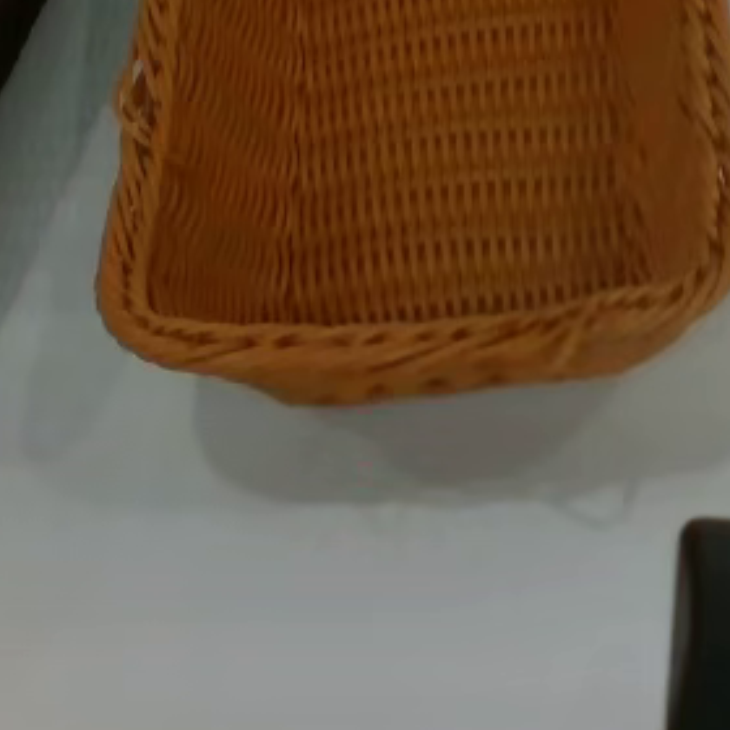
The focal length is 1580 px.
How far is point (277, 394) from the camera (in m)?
0.502
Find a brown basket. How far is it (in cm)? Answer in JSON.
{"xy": [436, 121], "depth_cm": 57.2}
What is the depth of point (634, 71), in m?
0.552
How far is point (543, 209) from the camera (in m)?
0.546
